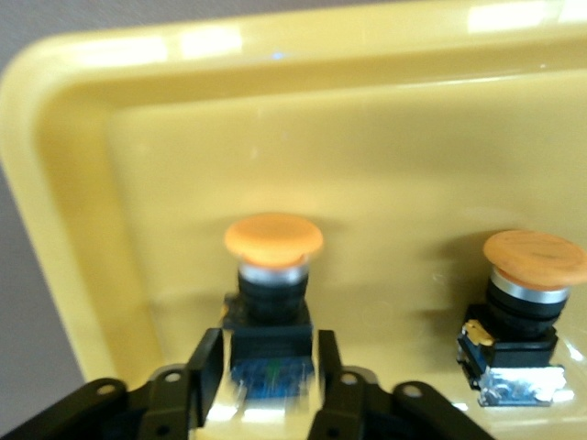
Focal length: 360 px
How much distance separates the camera from the tray at column 54, row 183? Tell me briefly. About 5.0 inches.
Estimate the real-world distance between the tray at column 54, row 183 and the yellow-capped button at column 272, row 276. Tell me briefly. It comes to 3.5 inches.
Next, the distance between the surface at column 265, row 354 and the surface at column 393, row 73. Tell me briefly. Roughly 4.9 inches in a straight line.
How far off is the yellow-capped button at column 272, row 276 from whoever took this picture? Tell me briefly. It's 5.7 inches away.
